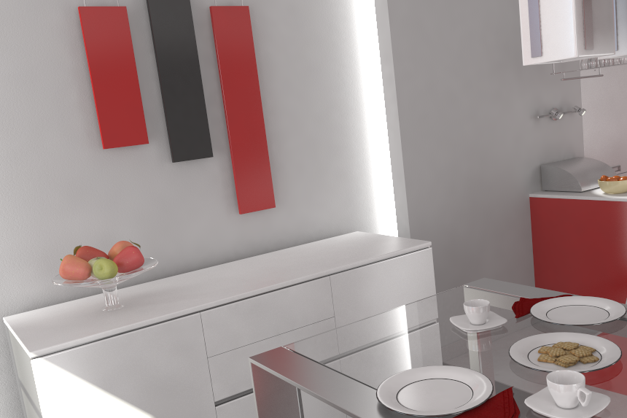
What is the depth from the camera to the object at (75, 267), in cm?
248.8
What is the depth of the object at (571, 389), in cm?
108.9
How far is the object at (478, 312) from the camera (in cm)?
155.4
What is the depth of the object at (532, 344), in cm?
130.7
